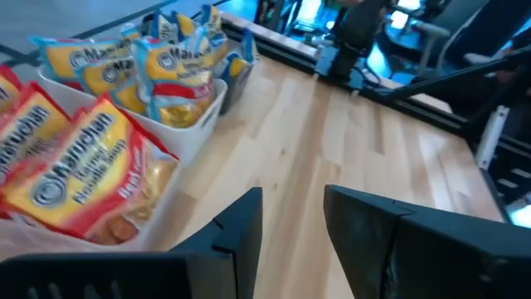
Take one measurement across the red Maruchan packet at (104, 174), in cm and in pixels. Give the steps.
Real size ≈ 12.2 cm
Opposite edges: (50, 229), (148, 132)
Apparent size = √((148 − 50)² + (229 − 132)²) = 138 px
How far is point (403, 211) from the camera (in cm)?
6.5
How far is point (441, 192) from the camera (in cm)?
50.0
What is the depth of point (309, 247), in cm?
33.7
